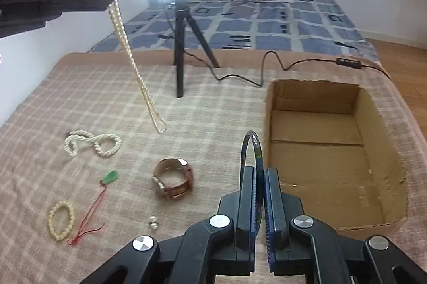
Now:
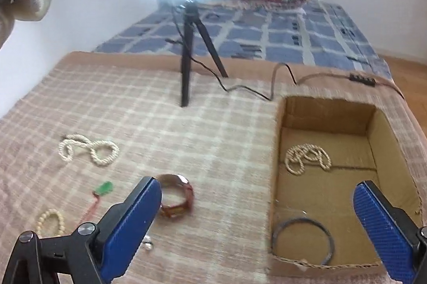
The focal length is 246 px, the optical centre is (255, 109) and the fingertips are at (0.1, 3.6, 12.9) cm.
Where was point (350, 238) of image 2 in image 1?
[340, 207]
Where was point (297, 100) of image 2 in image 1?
[285, 84]
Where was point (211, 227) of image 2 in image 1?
[211, 204]
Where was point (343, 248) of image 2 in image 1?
[333, 215]
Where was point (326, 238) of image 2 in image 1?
[317, 208]
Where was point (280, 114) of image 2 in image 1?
[270, 98]
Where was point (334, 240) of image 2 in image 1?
[325, 209]
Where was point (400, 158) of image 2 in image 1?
[386, 134]
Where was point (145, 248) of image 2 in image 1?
[151, 228]
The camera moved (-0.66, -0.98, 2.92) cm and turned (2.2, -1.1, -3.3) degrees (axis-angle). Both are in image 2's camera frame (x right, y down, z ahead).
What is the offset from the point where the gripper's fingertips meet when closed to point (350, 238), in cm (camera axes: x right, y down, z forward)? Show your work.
Same point in image 1: (340, 207)
Lens distortion: too large to triangulate
Estimated depth ≈ 24.6 cm
Right of the camera ≈ 11.3 cm
Down from the camera ≈ 15.3 cm
Offset = (right, down, depth) − fingertips = (11.3, 15.3, 24.6) − (0.1, 3.6, 12.9) = (11.2, 11.7, 11.7) cm
Between the fingers? no
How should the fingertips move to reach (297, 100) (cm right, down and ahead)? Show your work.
Same point in image 1: (285, 84)
Lens distortion: small
Without the rotation = (285, 84) rotated by (-2.2, 1.1, 3.3) degrees = (291, 95)
Shift in x = 291 − 297 = -6 px, too small to triangulate
Estimated depth ≈ 38.4 cm
Right of the camera = (x − centre x) × depth ÷ focal length = (297 − 255) × 38.4 ÷ 246 = 6.6 cm
Down from the camera = (y − centre y) × depth ÷ focal length = (100 − 109) × 38.4 ÷ 246 = -1.4 cm
Offset = (right, down, depth) − fingertips = (6.6, -1.4, 38.4) − (0.1, 3.6, 12.9) = (6.5, -5.0, 25.5) cm
Between the fingers? no
